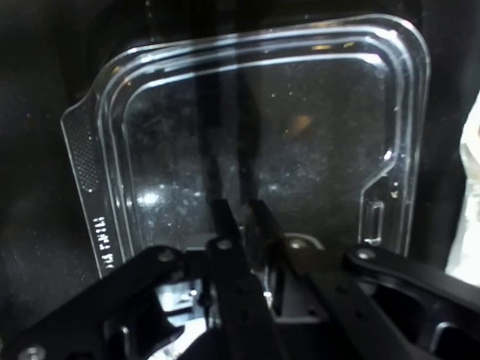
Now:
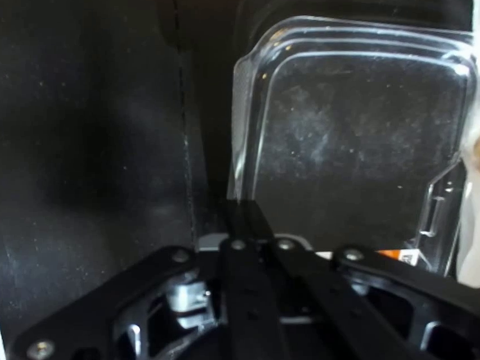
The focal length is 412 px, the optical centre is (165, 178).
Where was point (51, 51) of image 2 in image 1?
[34, 86]
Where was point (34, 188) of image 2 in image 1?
[31, 204]
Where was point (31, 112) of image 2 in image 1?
[23, 140]
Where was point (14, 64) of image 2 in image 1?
[4, 99]
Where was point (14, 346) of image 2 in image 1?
on the gripper
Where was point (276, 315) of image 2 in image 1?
on the gripper
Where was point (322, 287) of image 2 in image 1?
on the gripper
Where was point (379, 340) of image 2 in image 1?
on the gripper
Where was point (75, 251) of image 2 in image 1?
[72, 256]
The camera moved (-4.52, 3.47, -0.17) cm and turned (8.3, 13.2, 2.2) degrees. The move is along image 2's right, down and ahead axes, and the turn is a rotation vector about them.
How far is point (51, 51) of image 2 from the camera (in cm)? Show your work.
Same point in image 1: (34, 86)
Lens distortion: small
With the camera's turn undone = (34, 86) rotated by (-8.3, -13.2, -2.2) degrees = (-79, 148)
Parallax in x = -79 - 51 = -130 px
Pixels from centre = -79 - 165 = -244 px
Depth = (focal length · move right - pixels from centre · move ahead) / parallax = (412 · (-4.52) - (-244) · (-0.17)) / (-130) = (-1862.24 - 41.48) / (-130) = -1903.72 / (-130) = 14.6 cm
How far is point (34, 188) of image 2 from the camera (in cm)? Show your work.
Same point in image 1: (31, 204)
Lens distortion: small
With the camera's turn undone = (31, 204) rotated by (-8.3, -13.2, -2.2) degrees = (-87, 280)
Parallax in x = -87 - 34 = -121 px
Pixels from centre = -87 - 165 = -252 px
Depth = (focal length · move right - pixels from centre · move ahead) / parallax = (412 · (-4.52) - (-252) · (-0.17)) / (-121) = (-1862.24 - 42.84) / (-121) = -1905.08 / (-121) = 15.7 cm
